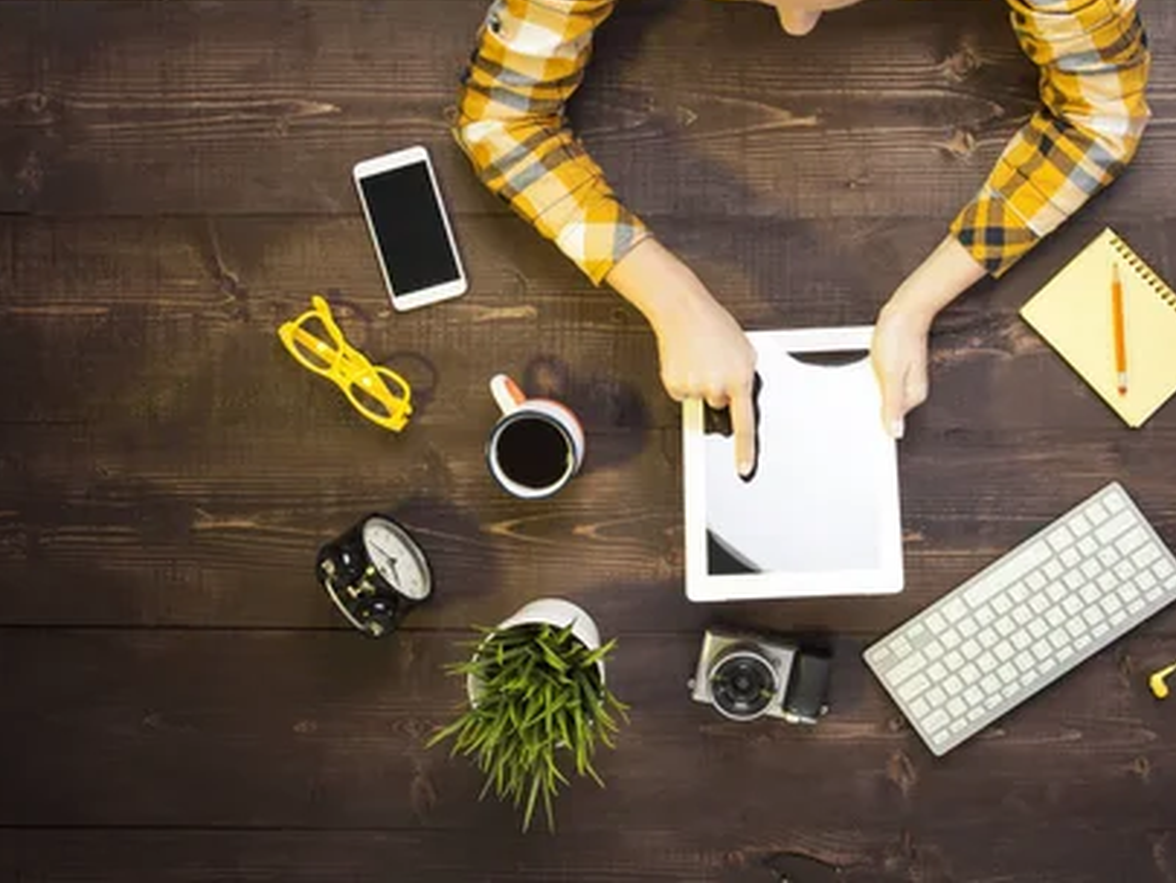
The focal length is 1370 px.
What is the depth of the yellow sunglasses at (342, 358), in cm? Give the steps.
Edge pixels: (295, 315), (407, 427)
Physical size across the line of sight ~ 15.6 cm
Apparent size = sqrt((407 - 295)**2 + (427 - 315)**2) = 158 px
Distance = focal length * physical size / apparent size = 1370 * 15.6 / 158 = 135.3 cm
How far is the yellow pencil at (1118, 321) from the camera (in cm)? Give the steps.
Edge pixels: (1115, 262), (1123, 396)
Physical size across the line of sight ~ 13.2 cm
Apparent size = sqrt((1123 - 1115)**2 + (396 - 262)**2) = 134 px
Distance = focal length * physical size / apparent size = 1370 * 13.2 / 134 = 135.0 cm
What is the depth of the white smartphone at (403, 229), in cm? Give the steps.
Edge pixels: (387, 153), (432, 305)
Physical size across the line of sight ~ 15.6 cm
Apparent size = sqrt((432 - 387)**2 + (305 - 153)**2) = 159 px
Distance = focal length * physical size / apparent size = 1370 * 15.6 / 159 = 134.4 cm
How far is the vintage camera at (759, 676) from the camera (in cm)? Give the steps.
Edge pixels: (693, 674), (829, 689)
Physical size across the line of sight ~ 13.2 cm
Apparent size = sqrt((829 - 693)**2 + (689 - 674)**2) = 137 px
Distance = focal length * physical size / apparent size = 1370 * 13.2 / 137 = 132.0 cm
